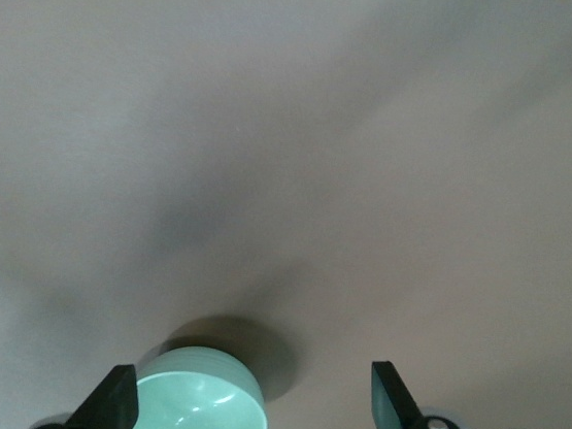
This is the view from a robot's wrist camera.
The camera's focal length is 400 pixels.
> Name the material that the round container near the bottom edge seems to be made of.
Glossy plastic or ceramic
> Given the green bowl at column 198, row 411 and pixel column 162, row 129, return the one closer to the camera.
Pixel column 162, row 129
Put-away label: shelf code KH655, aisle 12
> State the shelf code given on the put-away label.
KH655
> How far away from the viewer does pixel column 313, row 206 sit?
Around 0.310 meters
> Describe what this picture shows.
A glossy mint-green bowl or cup sits between two dark gripper fingers at the bottom edge, against a plain, pale surface with soft shadows.
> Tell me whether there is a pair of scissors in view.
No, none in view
